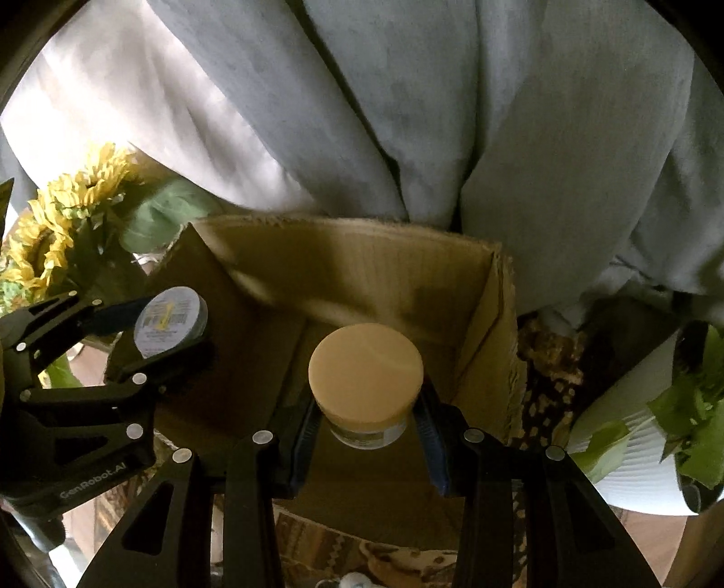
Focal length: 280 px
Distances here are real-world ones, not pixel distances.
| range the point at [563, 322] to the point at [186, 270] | 35.0 centimetres |
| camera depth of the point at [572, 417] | 19.6 centimetres |
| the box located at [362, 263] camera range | 17.9 centimetres |
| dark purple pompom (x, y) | Not found |
